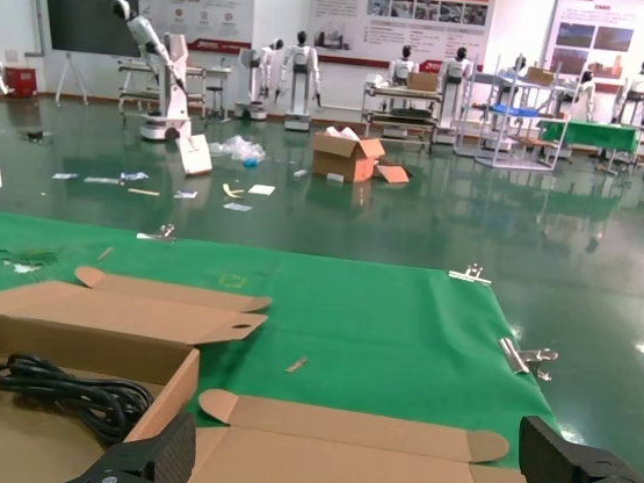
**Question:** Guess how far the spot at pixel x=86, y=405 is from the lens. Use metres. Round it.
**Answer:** 0.42 m.

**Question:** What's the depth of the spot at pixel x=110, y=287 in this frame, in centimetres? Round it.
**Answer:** 67 cm.

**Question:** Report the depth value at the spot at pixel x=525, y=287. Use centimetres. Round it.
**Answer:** 259 cm.

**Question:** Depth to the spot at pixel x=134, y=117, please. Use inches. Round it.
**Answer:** 243 in.

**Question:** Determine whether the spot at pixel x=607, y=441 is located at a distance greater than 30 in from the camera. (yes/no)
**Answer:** Yes.

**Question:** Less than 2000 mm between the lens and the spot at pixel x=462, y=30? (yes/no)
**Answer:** No.

